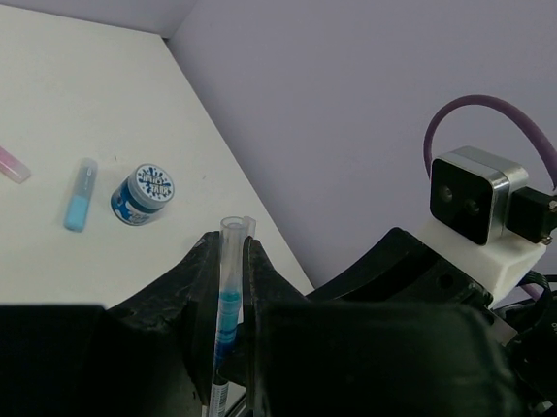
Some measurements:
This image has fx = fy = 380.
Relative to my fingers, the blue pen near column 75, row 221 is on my left.
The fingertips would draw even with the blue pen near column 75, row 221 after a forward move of 0.200 metres.
